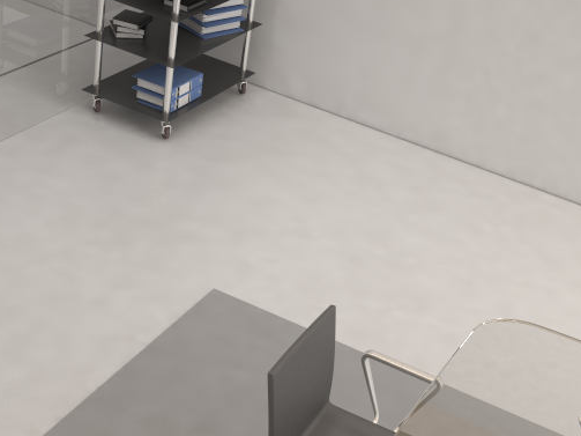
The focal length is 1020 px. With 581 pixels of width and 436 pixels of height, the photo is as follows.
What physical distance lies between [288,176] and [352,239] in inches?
26.2

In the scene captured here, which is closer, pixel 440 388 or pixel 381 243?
pixel 440 388

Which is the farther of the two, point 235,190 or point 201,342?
point 235,190

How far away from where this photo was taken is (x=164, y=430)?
3.81 meters

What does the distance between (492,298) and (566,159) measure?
1333mm

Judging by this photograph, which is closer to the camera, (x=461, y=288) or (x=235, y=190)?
(x=461, y=288)

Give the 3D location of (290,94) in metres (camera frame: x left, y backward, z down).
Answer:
(0.00, -6.52, -0.78)

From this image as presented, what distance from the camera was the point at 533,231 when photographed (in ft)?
18.1

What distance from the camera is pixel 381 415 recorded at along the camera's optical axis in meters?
4.04

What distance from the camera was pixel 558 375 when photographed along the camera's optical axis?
3.23 metres

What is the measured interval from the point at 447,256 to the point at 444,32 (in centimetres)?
144

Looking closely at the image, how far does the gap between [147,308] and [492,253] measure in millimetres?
1859

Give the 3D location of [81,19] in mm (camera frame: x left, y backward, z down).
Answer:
(1131, -5720, -1081)

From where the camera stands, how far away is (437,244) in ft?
17.2

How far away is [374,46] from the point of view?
611cm

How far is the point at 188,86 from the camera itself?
19.1ft

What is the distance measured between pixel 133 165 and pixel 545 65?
2331 mm

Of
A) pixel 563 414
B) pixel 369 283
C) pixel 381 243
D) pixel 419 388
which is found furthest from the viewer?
pixel 381 243

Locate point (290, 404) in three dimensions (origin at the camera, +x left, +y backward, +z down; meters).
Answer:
(0.00, -3.09, 0.56)

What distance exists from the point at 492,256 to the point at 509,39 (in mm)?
1300

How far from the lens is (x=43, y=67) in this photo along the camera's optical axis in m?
5.58

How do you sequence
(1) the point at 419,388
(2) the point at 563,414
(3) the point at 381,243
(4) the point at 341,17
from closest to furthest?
(2) the point at 563,414 → (1) the point at 419,388 → (3) the point at 381,243 → (4) the point at 341,17

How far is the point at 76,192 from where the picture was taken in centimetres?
516
